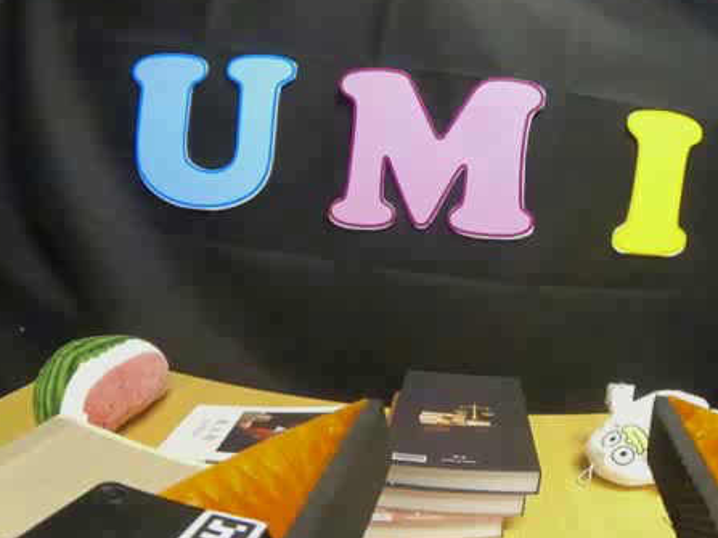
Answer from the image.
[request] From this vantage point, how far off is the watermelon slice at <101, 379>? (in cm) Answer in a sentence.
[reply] Measured from the camera, the watermelon slice at <101, 379> is 69.7 cm away.
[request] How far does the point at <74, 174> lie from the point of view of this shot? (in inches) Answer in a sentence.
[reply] Seen from the camera, the point at <74, 174> lies at a depth of 40.7 in.
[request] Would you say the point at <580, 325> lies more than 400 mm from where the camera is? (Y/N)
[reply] Y
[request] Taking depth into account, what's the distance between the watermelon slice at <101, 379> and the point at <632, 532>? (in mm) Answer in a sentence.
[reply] Measured point to point, the watermelon slice at <101, 379> and the point at <632, 532> are 724 mm apart.
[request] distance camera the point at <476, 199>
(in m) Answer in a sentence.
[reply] In camera coordinates, the point at <476, 199> has a depth of 0.954 m.
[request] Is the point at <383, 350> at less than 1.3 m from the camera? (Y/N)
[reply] Y
